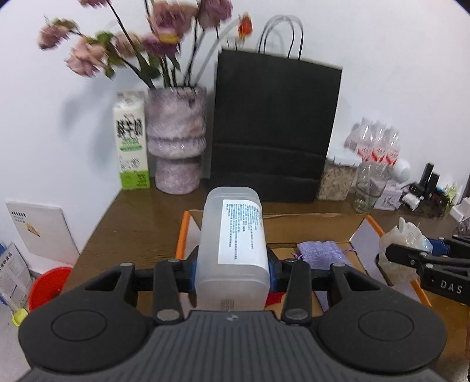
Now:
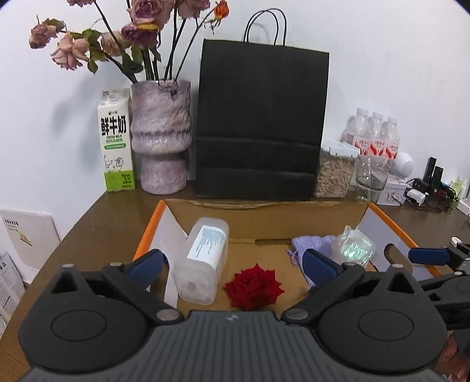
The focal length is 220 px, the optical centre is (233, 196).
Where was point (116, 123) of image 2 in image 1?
[132, 127]
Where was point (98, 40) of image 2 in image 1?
[113, 42]
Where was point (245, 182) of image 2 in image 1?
[255, 185]
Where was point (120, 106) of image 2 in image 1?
[137, 110]
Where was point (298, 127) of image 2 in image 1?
[307, 138]
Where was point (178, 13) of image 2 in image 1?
[199, 23]
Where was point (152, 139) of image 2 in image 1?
[170, 144]
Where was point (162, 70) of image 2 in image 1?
[180, 79]
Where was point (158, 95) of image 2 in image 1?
[177, 103]
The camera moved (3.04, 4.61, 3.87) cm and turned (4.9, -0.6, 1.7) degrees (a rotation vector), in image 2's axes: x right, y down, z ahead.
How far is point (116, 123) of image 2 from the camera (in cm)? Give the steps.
In image 1: (132, 127)
Lens distortion: too large to triangulate
Depth ≈ 40.2 cm
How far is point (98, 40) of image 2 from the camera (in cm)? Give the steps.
In image 1: (113, 42)
Lens distortion: too large to triangulate
Depth ≈ 30.6 cm
